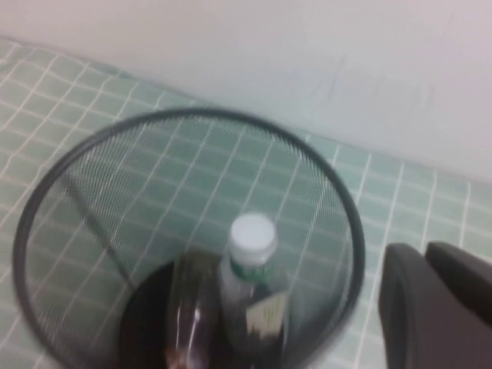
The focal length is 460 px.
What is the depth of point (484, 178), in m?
0.655
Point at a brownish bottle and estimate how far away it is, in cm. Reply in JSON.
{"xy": [194, 305], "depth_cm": 50.6}
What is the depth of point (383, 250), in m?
0.620
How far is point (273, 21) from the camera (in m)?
0.551
